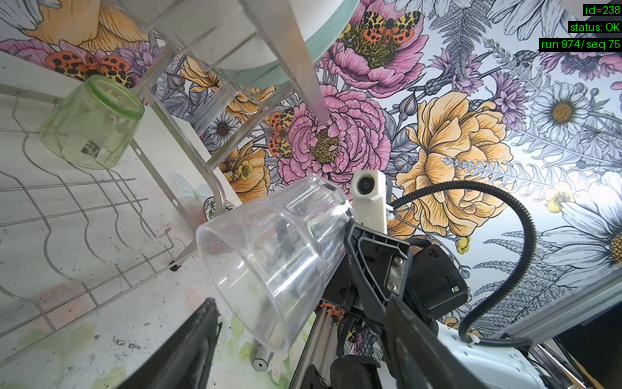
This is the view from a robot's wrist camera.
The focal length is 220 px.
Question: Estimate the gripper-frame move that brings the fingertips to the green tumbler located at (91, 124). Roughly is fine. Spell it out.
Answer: left by two hundred forty-seven millimetres, up by thirty-four millimetres, forward by two hundred four millimetres

